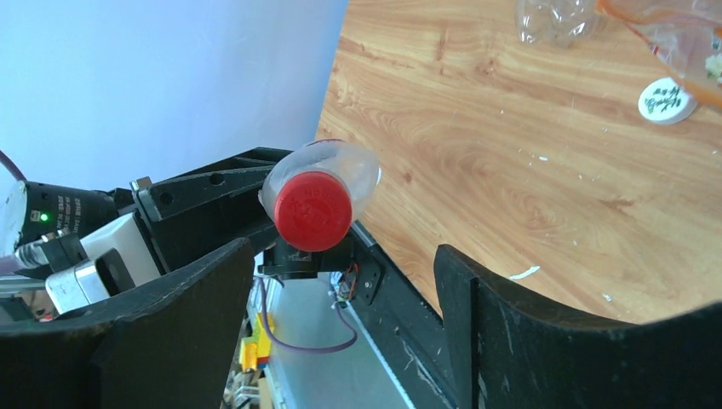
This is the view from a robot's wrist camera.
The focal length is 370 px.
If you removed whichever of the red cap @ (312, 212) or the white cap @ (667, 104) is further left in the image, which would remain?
the white cap

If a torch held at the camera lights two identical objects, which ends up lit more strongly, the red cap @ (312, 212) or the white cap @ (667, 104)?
the red cap

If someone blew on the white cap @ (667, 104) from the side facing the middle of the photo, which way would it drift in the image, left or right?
right

